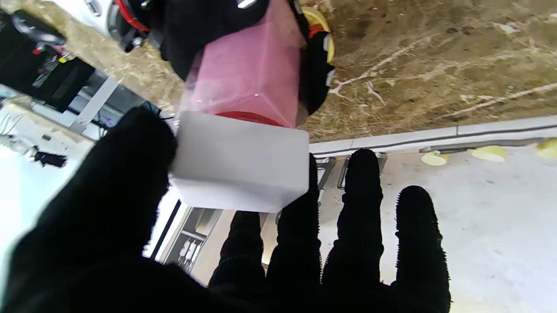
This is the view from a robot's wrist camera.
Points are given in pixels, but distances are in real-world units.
[request] Compute the norm of the vector from the spot at pixel column 484, row 257 to the spot at pixel column 389, row 131.
[reply] Best guess: 0.292 metres.
[request] Quick one: depth of the spot at pixel column 445, row 85?
[reply] The depth is 0.387 metres.
[request] Guess how far the spot at pixel column 518, row 60 is from the lens.
[reply] Roughly 0.317 metres.
[request] What's the distance from my viewpoint to the spot at pixel column 5, row 233?
[reply] Approximately 2.304 metres.
[request] How far do you reckon the spot at pixel column 26, row 74 is from the spot at pixel column 495, row 295?
[reply] Roughly 2.700 metres.
[request] Estimate how far from the lens the spot at pixel column 26, row 74 is.
[reply] Depth: 1.716 metres.
[request] How long would a straight line from the spot at pixel column 518, row 60 to the spot at pixel column 445, row 85 be?
[reply] 0.090 metres or so.
[request] Out of the spot at pixel column 389, row 131 and the spot at pixel column 484, row 257, which is closer in?
[reply] Looks like the spot at pixel column 484, row 257.
